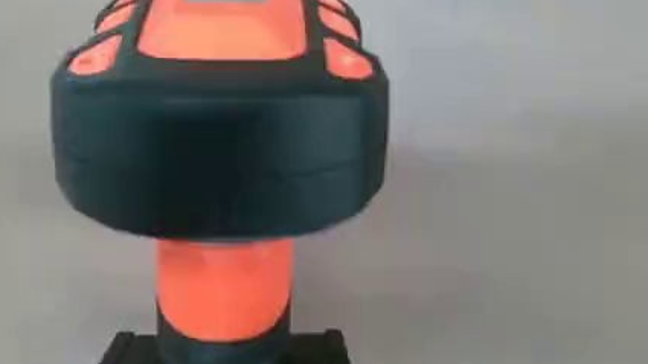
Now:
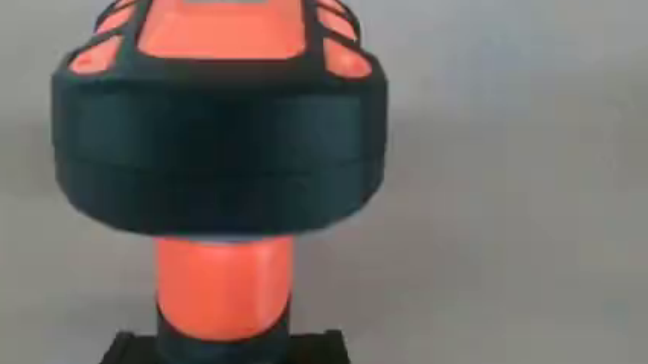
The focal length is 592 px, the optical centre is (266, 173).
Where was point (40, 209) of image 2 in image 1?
out of view
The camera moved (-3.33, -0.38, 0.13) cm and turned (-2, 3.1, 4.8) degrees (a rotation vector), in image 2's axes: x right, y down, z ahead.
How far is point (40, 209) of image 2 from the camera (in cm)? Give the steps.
Match in image 1: out of view, so can't triangulate
Estimated depth: about 22.6 cm
